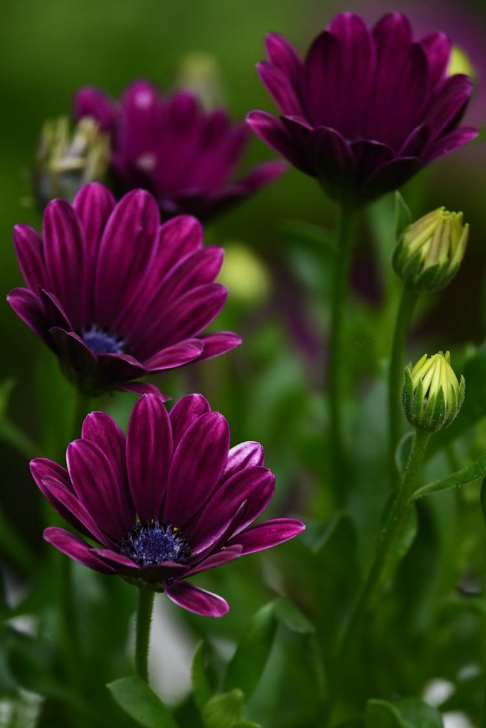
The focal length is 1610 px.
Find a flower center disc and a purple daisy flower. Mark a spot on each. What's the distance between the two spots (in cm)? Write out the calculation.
Flower center disc: pixel (155, 543), depth ≈ 33.0 cm
Purple daisy flower: pixel (162, 497), depth ≈ 32.5 cm
Offset in the image plane ≈ 1.0 cm
Depth offset = 33.0 − 32.5 = 0.5 cm
Distance = √(offset in the image plane² + depth offset²) = √(1.0² + 0.5²) = 1.1 cm
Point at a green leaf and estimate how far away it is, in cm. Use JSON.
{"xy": [252, 651], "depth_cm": 33.0}
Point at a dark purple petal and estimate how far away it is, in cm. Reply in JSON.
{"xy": [92, 230], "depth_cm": 34.6}
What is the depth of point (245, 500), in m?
0.302
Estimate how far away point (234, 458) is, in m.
0.311
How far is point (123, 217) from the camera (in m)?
0.342
